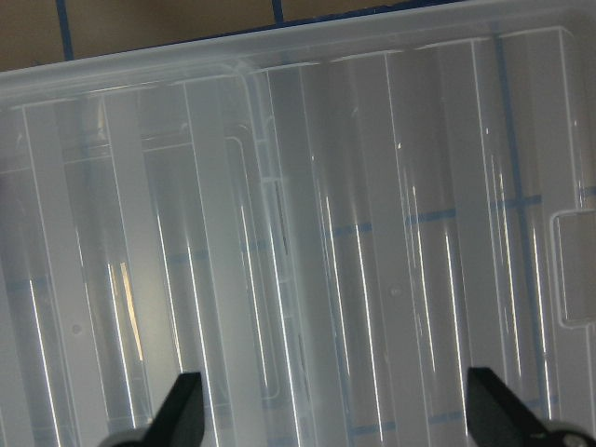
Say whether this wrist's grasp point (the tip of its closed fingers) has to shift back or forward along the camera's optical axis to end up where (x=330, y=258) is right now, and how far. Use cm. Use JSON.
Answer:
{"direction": "forward", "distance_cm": 34.1}

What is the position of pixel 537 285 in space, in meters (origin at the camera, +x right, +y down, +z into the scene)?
(0.276, 0.072, 0.502)

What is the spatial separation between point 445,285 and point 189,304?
0.977 ft

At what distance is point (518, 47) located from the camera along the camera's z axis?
19.06 inches

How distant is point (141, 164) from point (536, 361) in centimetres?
51.3

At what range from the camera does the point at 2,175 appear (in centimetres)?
48.9

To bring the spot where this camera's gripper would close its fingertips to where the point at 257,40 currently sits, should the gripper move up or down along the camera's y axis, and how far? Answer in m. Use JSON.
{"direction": "up", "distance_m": 0.203}

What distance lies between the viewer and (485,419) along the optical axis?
0.130m

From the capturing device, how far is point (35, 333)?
1.645ft

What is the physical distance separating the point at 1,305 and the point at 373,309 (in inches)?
17.02

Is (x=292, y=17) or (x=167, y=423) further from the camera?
(x=292, y=17)

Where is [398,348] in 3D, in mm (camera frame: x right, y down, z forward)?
(115, 147, 509)

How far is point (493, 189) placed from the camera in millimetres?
495

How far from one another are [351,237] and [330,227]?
1.06 inches

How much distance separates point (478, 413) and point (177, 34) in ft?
1.613

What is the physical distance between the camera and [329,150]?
0.493 meters

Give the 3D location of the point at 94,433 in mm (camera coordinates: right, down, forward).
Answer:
(-242, 248, 509)

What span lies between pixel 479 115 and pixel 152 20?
0.386 m

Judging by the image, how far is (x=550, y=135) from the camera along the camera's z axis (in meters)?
0.490

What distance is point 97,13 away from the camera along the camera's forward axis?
0.491 meters

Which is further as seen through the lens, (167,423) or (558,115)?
(558,115)

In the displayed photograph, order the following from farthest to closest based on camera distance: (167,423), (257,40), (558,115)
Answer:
1. (558,115)
2. (257,40)
3. (167,423)

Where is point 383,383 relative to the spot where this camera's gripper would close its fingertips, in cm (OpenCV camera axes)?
(8.6, 13.1, 35.1)

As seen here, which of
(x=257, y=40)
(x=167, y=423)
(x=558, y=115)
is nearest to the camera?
(x=167, y=423)

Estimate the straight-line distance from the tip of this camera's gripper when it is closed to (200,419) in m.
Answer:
0.048

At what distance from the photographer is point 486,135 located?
1.611 ft
